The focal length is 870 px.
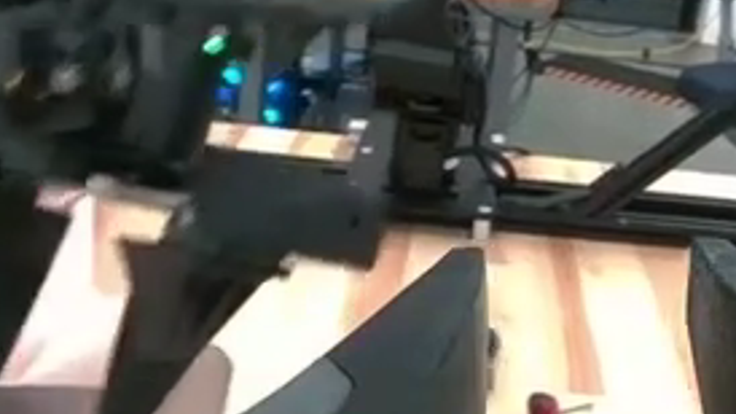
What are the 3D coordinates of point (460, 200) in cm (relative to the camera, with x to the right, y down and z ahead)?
(7.7, -0.6, 71.4)

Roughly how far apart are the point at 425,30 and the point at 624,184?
0.689 feet

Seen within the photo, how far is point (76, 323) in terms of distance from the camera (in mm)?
470

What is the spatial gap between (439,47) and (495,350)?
0.23 m

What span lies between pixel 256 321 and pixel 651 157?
0.34 meters

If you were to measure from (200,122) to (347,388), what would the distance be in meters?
0.23

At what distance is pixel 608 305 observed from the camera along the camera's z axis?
24.30 inches

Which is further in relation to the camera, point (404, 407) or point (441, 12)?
point (441, 12)

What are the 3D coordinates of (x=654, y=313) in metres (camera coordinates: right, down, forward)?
(0.205, 0.076, 0.609)

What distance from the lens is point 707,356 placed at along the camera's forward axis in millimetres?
94

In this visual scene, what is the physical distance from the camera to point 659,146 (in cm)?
68.3

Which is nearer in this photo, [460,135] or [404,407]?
[404,407]

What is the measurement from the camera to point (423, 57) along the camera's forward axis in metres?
0.65

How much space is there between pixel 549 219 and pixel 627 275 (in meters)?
0.09

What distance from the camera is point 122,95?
27.0 cm

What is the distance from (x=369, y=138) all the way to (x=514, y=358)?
32.5cm

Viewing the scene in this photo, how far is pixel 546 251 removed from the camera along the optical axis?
0.69 m

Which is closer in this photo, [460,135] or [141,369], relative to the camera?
[141,369]

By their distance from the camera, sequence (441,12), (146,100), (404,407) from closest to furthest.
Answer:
(404,407), (146,100), (441,12)

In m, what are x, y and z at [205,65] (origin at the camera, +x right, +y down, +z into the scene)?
(-0.051, -0.046, 0.289)

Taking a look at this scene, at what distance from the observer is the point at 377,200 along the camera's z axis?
0.911 feet

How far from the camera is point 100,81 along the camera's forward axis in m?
0.26

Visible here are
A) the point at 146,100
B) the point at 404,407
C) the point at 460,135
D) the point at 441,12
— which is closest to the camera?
the point at 404,407
